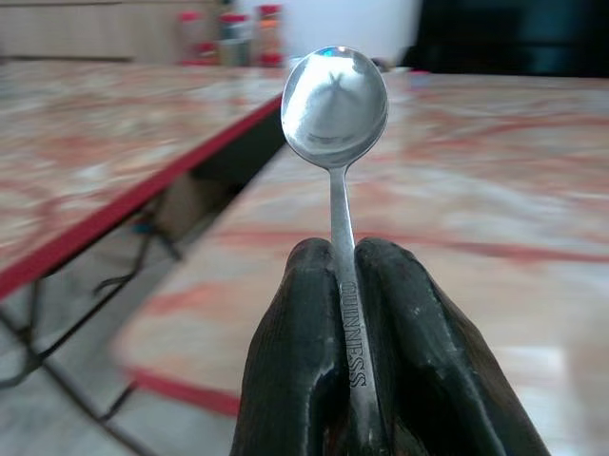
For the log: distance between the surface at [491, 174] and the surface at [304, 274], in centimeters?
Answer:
37.2 centimeters
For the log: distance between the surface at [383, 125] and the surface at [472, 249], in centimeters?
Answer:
16.8 centimeters
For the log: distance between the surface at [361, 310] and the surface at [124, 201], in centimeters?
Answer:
31.8 centimeters
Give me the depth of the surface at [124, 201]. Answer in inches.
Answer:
13.5 inches
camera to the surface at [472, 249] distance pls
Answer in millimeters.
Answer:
270 millimeters
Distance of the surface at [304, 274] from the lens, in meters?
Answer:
0.075 meters
